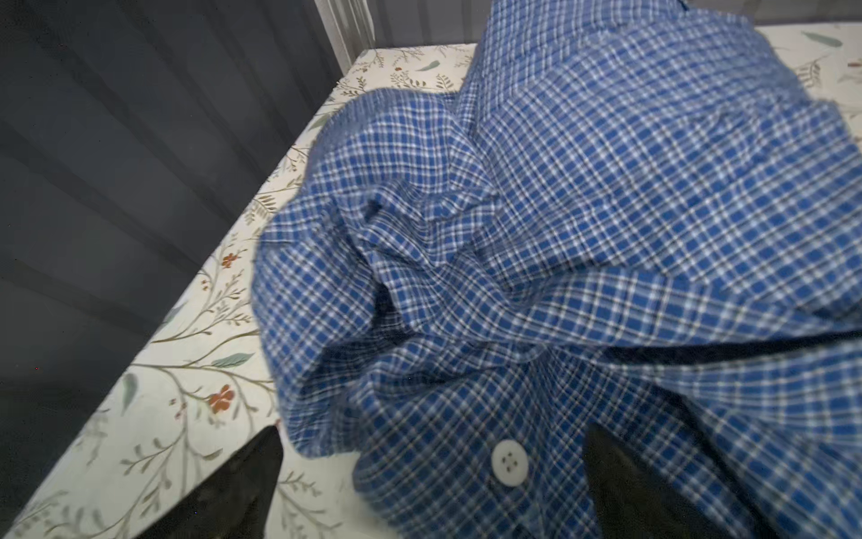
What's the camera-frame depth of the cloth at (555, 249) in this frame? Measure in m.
0.131 metres
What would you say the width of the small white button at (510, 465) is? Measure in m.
0.013 metres
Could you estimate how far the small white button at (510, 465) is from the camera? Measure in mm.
103 millimetres
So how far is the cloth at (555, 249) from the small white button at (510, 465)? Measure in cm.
8.0 centimetres
